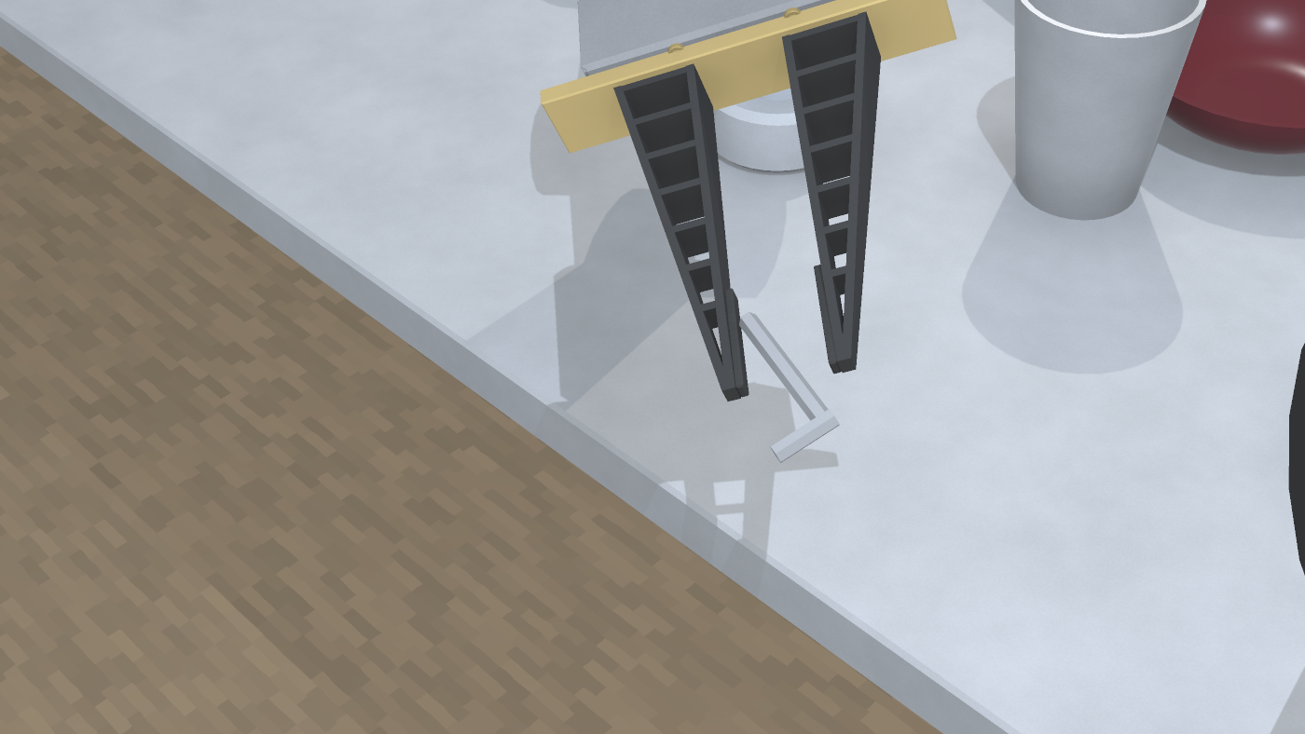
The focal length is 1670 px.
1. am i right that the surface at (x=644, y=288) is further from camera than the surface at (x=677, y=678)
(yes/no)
no
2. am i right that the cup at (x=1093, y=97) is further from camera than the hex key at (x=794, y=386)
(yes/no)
yes
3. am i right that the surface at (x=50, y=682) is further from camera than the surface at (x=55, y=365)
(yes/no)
no
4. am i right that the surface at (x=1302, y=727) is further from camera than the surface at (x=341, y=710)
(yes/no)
no
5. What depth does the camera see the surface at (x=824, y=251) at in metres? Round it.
roughly 0.42 metres
